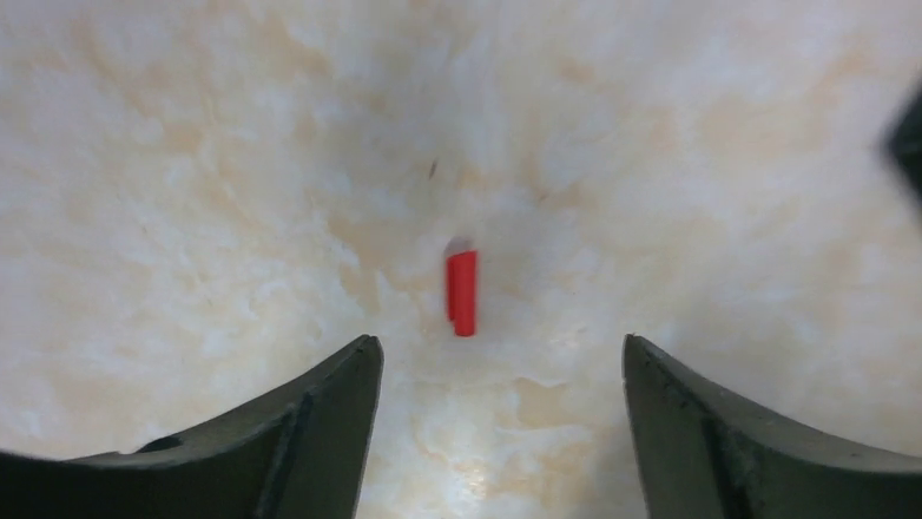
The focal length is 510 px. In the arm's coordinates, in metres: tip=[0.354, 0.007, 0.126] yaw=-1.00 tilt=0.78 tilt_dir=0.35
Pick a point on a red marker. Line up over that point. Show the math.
Red marker: pixel (462, 258)
Going straight down, the gripper lands at: (458, 299)
Error right in the picture ≈ 0.002 m
Error up in the picture ≈ 0.019 m
Picture right, in the arm's axes = (cos(yaw), sin(yaw)) = (cos(-1.00), sin(-1.00)) = (0.540, -0.841)
Picture up, in the arm's axes = (-sin(yaw), cos(yaw)) = (0.841, 0.540)
Move = error right × picture right + error up × picture up = 0.002 × (0.540, -0.841) + 0.019 × (0.841, 0.540) = (0.017, 0.009) m
Goal = tip + move = (0.354, 0.007) + (0.017, 0.009) = (0.371, 0.016) m
Length of the move = √(0.017² + 0.009²) = 0.019 m
Lined up to begin with (within 0.02 m)? 0.019 < 0.02, so yes
